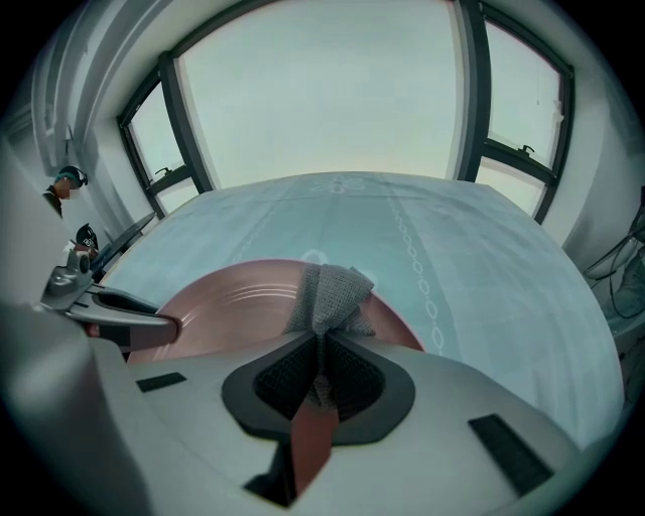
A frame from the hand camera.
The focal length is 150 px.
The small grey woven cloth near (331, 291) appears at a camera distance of 11.1 centimeters.
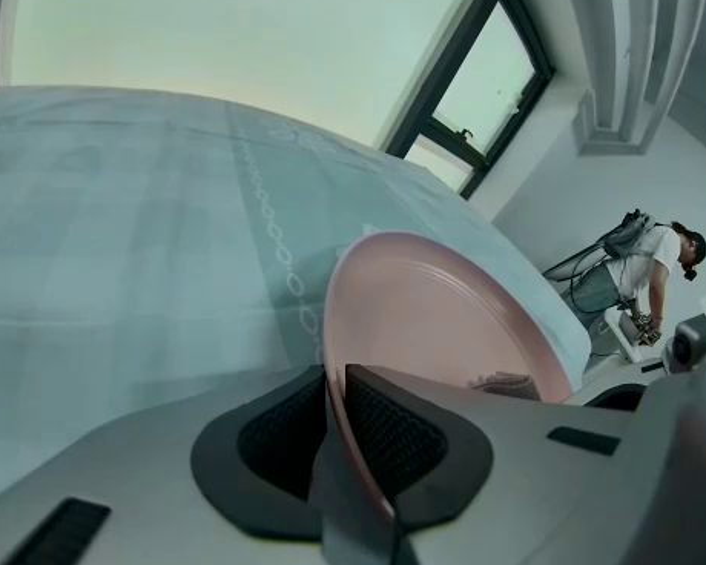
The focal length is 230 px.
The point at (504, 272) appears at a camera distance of 39.6 centimeters.
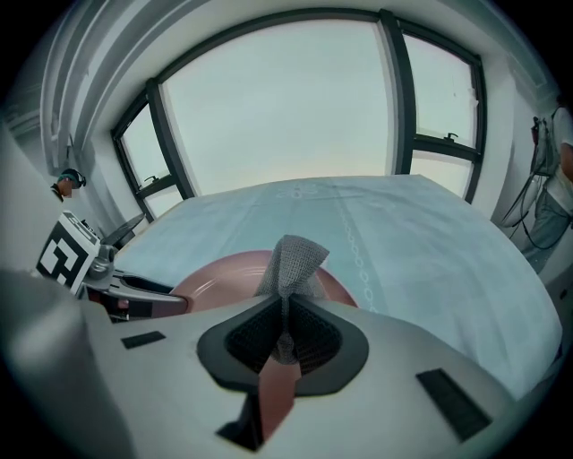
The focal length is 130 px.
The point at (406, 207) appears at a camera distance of 27.2 centimeters.
